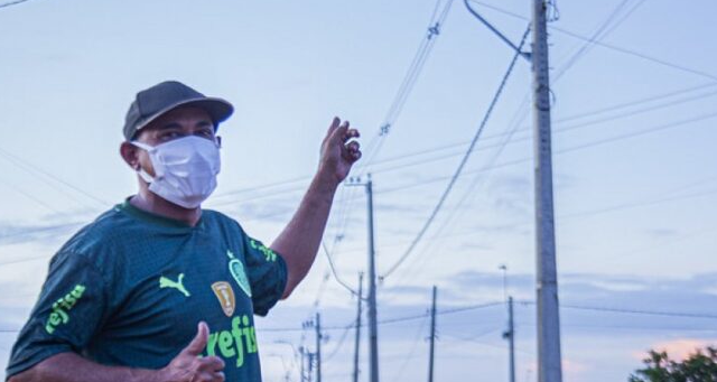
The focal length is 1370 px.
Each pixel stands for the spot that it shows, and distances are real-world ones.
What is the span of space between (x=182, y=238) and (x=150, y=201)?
0.61ft

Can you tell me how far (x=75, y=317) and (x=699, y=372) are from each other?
32693 millimetres

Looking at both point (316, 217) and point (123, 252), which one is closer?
point (123, 252)

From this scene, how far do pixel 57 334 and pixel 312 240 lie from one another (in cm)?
134

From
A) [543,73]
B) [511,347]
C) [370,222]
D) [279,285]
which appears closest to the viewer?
[279,285]

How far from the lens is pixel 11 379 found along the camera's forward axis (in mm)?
3446

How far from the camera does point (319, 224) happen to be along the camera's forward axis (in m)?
4.67

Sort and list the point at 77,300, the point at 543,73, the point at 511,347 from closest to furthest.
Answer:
the point at 77,300 < the point at 543,73 < the point at 511,347

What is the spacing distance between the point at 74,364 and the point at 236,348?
1.66 feet

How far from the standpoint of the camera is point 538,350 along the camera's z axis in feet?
60.6

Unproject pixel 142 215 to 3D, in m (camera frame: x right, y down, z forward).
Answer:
(-0.60, 0.07, 3.83)

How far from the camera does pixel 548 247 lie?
18631 millimetres

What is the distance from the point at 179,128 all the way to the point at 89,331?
0.75 meters

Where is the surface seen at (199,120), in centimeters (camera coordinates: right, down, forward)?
(-47, -21, 403)

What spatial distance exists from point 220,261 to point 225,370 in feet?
1.18

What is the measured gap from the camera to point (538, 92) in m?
19.2

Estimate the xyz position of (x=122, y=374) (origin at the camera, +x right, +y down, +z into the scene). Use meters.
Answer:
(-0.58, 0.45, 3.38)

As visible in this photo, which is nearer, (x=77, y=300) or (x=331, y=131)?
(x=77, y=300)

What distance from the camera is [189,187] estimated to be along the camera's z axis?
3871 mm

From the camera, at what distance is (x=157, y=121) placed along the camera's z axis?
13.0 ft

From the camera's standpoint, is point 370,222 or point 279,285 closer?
point 279,285

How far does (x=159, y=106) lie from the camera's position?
393 centimetres

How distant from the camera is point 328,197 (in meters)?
4.69
